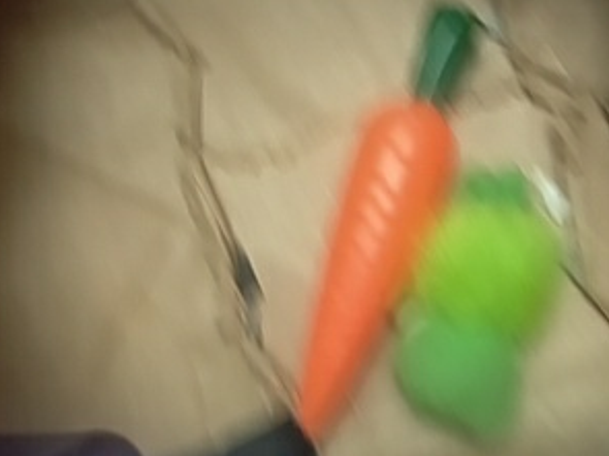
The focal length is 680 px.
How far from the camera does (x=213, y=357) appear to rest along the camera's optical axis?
0.213 meters

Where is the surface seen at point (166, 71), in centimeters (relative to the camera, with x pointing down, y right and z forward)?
(-5.1, -4.5, 22.9)

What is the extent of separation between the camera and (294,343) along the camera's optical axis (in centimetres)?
21.0

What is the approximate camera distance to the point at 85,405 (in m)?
0.214

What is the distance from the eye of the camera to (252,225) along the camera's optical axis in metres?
0.218

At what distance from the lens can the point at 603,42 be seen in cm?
21.1

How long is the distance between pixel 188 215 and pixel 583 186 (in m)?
0.125

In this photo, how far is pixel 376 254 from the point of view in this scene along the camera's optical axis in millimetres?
194

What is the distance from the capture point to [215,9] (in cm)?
23.1

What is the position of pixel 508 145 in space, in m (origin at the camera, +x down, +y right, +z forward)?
(-0.027, 0.065, 0.214)

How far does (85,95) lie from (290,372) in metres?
0.111

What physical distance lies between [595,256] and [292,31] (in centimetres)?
12.2

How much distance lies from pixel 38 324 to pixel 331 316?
0.302ft

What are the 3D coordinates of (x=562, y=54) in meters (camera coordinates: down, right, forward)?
(-0.057, 0.084, 0.214)

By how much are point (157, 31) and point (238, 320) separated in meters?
0.098

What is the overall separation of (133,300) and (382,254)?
80 millimetres

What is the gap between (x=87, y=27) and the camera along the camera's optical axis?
0.232 metres

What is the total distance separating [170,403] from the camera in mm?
212
